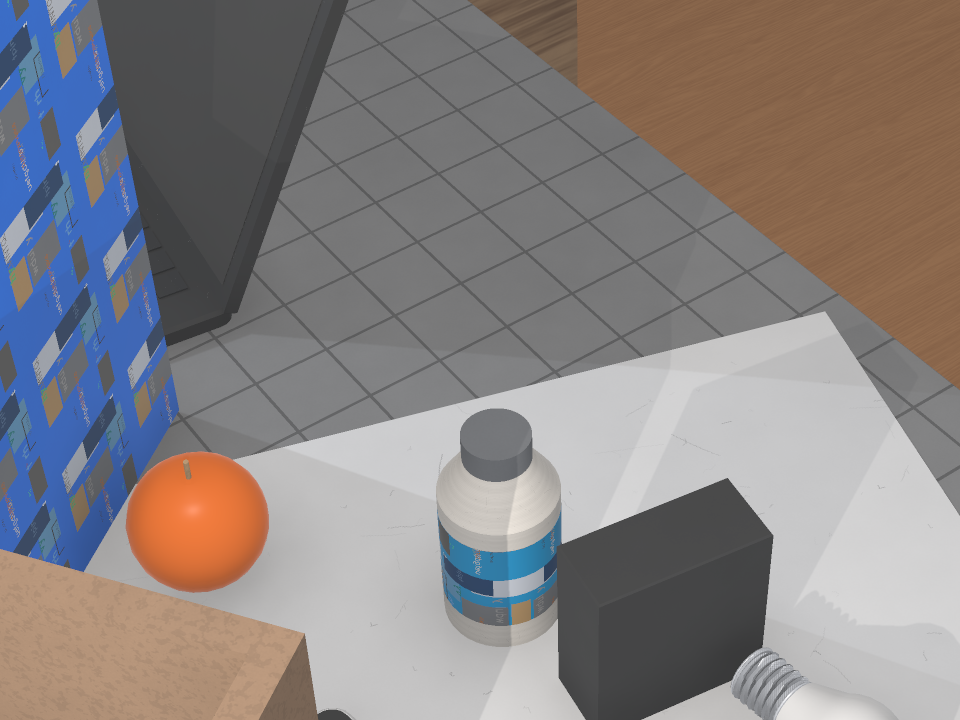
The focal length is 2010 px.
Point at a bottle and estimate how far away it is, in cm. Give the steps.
Position in the image: (499, 532)
Edge pixels: (438, 529), (561, 525)
Span in the image = √((561 - 438)² + (529 - 525)²) = 123 px
Physical span ≈ 5.2 cm
Depth = focal length × physical span / span in the image = 2010 × 5.2 / 123 = 85.0 cm
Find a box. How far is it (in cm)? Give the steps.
Position in the image: (662, 603)
Edge pixels: (558, 649), (770, 563)
Span in the image = √((770 - 558)² + (649 - 563)²) = 229 px
Physical span ≈ 9.8 cm
Depth = focal length × physical span / span in the image = 2010 × 9.8 / 229 = 86.0 cm
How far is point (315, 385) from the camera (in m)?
1.013
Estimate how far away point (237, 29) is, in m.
1.024
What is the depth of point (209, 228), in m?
1.049
